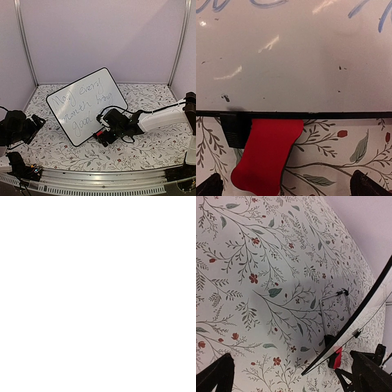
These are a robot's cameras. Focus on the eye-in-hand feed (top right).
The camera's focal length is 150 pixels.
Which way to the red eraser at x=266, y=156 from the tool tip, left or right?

Left

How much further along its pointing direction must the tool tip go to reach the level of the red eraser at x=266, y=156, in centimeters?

1.3 centimeters

